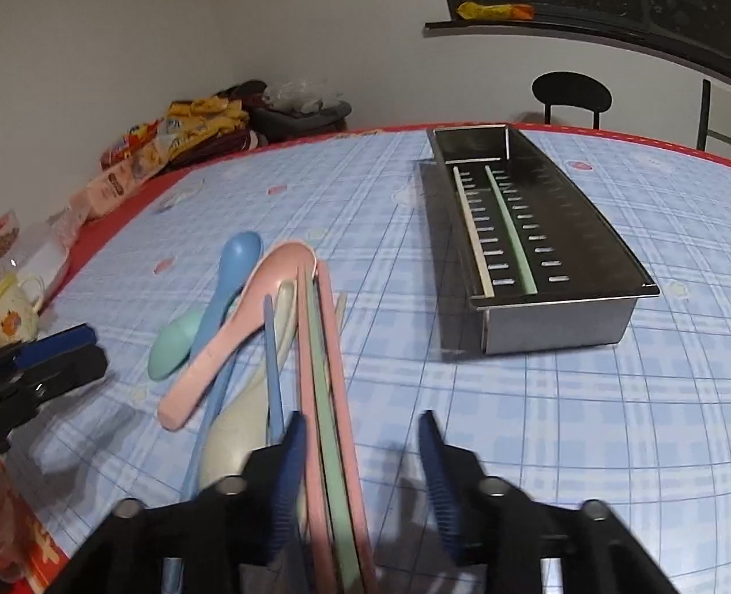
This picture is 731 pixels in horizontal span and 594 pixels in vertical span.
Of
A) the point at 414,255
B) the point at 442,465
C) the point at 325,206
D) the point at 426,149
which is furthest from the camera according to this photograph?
the point at 426,149

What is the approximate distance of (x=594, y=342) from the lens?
0.157m

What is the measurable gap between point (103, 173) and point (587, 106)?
128.6cm

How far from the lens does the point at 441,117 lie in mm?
1133

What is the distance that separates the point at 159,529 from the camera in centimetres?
5.9

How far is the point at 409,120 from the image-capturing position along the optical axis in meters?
1.173

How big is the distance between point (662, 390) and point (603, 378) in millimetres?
36

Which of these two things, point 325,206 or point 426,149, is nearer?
point 325,206

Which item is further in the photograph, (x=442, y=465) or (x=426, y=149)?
(x=426, y=149)

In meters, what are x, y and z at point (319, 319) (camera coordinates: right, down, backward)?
(-0.027, 0.013, -0.204)

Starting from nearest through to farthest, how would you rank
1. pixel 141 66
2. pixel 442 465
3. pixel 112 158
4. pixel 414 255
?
pixel 442 465, pixel 414 255, pixel 112 158, pixel 141 66

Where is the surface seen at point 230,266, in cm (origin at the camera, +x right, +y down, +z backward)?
(-10.4, -2.5, -26.0)

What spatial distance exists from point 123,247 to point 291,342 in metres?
0.390

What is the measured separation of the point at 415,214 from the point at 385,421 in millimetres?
190

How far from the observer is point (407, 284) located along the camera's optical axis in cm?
22.6

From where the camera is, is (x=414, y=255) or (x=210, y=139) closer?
(x=414, y=255)

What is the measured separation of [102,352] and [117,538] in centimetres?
11.9

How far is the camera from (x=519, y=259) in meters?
0.214

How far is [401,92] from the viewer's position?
110.7cm

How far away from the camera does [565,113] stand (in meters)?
0.958

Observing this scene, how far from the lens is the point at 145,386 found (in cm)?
20.3

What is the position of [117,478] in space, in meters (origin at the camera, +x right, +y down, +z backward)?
(-0.146, 0.103, -0.150)

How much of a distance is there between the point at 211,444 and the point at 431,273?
0.166 m
